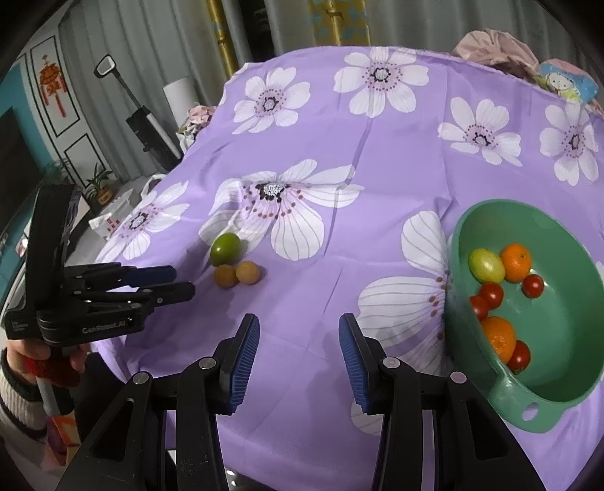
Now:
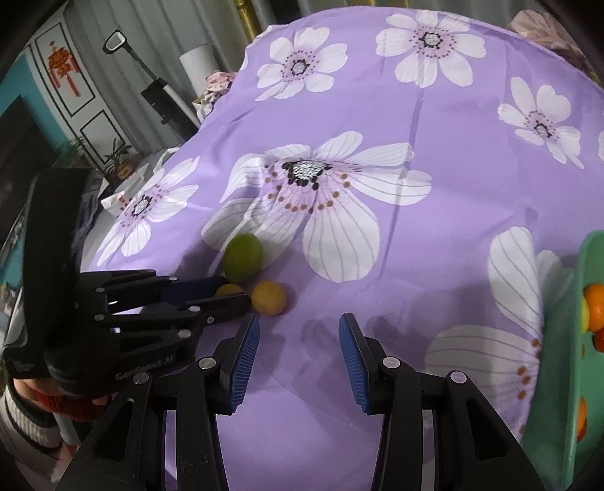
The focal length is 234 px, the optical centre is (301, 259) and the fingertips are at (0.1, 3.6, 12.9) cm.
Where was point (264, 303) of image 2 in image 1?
[243, 274]
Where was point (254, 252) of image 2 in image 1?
[237, 244]
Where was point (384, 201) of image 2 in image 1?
[326, 206]
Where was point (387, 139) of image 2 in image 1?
[335, 163]
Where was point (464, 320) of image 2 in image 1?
[385, 274]
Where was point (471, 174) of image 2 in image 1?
[400, 182]
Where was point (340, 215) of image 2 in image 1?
[296, 218]
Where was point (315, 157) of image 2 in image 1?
[280, 180]
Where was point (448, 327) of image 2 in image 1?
[374, 280]
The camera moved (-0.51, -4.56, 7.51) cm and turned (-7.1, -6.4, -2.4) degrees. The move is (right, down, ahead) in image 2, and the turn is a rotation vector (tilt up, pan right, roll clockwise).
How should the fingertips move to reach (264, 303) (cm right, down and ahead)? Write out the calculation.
Same point in image 1: (243, 274)
Lens distortion: small
Without the rotation = (243, 274) rotated by (7.1, 6.4, 2.4) degrees = (270, 243)
Disparity in y = 243 - 303 = -60 px
Pixels from centre = 243 - 259 = -16 px
Depth = (focal length · move down - pixels from centre · move ahead) / disparity = (234 · (-4.56) - (-16) · 7.51) / (-60) = (-1067.04 - (-120.16)) / (-60) = -946.88 / (-60) = 15.8 cm
Right of the camera = (x - centre x) · depth / focal length = (264 - 301) · 15.8 / 234 = -2.5 cm
Down from the camera = (y - centre y) · depth / focal length = (303 - 259) · 15.8 / 234 = 3.0 cm
From the fingertips = (right, down, depth) - fingertips = (-2.5, 3.0, 15.8) - (0.1, 3.6, 12.9) = (-2.6, -0.6, 2.9) cm
Between the fingers? no
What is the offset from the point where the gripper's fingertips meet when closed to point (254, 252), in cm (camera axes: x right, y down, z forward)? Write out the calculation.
Same point in image 1: (237, 244)
Lens distortion: small
Without the rotation = (237, 244) rotated by (7.1, 6.4, 2.4) degrees = (265, 213)
Disparity in y = 213 - 252 = -39 px
Pixels from centre = 213 - 259 = -46 px
Depth = (focal length · move down - pixels from centre · move ahead) / disparity = (234 · (-4.56) - (-46) · 7.51) / (-39) = (-1067.04 - (-345.46)) / (-39) = -721.58 / (-39) = 18.5 cm
Right of the camera = (x - centre x) · depth / focal length = (254 - 301) · 18.5 / 234 = -3.7 cm
Down from the camera = (y - centre y) · depth / focal length = (252 - 259) · 18.5 / 234 = -0.6 cm
From the fingertips = (right, down, depth) - fingertips = (-3.7, -0.6, 18.5) - (0.1, 3.6, 12.9) = (-3.8, -4.2, 5.6) cm
Between the fingers? no
